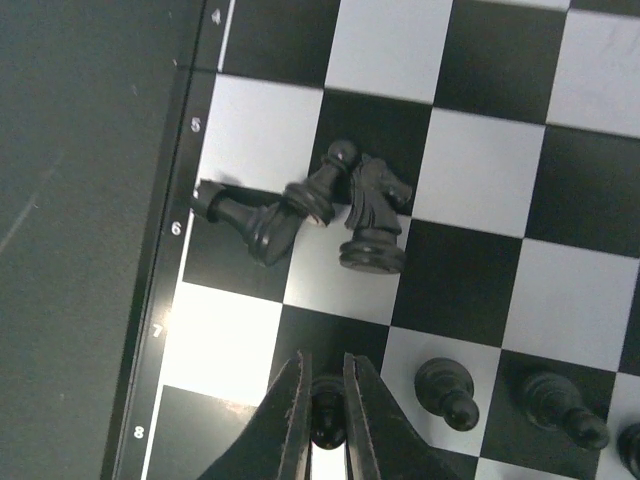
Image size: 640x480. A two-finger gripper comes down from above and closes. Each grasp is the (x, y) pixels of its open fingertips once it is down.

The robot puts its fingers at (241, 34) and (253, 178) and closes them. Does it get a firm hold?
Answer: No

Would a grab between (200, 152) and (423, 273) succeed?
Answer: Yes

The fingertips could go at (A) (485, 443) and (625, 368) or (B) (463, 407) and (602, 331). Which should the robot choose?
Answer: A

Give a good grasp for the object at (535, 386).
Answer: [[498, 342], [608, 456]]

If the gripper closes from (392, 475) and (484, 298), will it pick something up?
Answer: Yes

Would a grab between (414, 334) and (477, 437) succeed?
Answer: Yes

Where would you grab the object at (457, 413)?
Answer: [[415, 335], [474, 438]]

